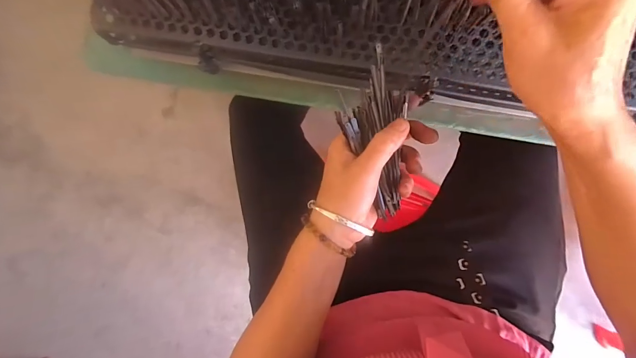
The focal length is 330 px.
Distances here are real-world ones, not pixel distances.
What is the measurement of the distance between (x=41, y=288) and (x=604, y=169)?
4.646 ft

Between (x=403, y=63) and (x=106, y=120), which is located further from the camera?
(x=106, y=120)

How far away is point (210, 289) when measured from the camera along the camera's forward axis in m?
1.096

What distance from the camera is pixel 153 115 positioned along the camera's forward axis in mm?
1038

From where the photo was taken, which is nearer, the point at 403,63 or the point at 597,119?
the point at 597,119

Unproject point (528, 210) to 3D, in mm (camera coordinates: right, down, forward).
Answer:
(269, 40, 421)

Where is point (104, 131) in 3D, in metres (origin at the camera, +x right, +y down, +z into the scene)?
(-0.702, -0.156, 1.083)

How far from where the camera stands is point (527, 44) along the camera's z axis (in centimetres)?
17.7

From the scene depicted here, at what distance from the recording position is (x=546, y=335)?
406 millimetres

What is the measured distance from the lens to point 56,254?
3.541ft

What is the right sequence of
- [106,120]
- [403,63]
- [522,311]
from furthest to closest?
[106,120]
[522,311]
[403,63]

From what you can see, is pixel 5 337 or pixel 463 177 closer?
pixel 463 177

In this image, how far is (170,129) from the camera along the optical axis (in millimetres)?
1029

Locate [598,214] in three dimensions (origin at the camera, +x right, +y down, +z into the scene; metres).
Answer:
(0.193, 0.025, 0.227)

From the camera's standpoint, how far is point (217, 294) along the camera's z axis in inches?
43.50

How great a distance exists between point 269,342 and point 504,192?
0.349 meters

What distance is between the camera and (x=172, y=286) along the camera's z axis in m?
1.049

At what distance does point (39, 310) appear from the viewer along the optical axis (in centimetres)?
110.6

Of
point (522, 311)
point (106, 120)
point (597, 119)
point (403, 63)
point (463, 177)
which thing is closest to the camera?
point (597, 119)

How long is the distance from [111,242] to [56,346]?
46.8cm

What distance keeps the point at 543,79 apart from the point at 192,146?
1020 mm

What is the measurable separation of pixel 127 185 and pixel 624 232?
123.8 cm

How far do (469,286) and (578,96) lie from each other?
10.52 inches
